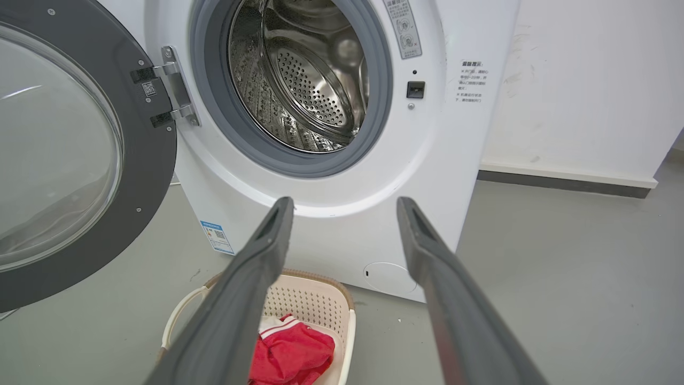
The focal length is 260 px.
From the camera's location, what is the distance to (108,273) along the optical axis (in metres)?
0.755

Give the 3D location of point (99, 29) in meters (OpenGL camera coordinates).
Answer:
(-0.333, 0.226, -0.351)

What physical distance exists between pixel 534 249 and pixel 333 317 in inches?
23.29

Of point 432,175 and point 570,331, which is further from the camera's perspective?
point 570,331

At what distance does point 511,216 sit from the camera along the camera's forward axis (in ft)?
2.736

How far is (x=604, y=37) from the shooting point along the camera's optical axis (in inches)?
26.25

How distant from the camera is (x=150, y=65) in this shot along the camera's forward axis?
42.3 centimetres

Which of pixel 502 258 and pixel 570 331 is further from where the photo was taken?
pixel 502 258

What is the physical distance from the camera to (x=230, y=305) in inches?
2.62

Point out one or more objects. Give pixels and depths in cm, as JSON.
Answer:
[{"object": "machine", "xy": [444, 133], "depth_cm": 35.6}]

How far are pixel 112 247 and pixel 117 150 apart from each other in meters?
0.165

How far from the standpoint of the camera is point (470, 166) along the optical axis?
0.370 m

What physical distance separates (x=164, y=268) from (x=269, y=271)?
0.853 metres

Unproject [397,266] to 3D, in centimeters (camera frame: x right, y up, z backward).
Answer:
(11.9, -15.3, -54.1)

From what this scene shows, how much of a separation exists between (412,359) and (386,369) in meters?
0.057

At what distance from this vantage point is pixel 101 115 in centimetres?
37.6

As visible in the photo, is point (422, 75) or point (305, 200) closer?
point (422, 75)

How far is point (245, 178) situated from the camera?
559mm
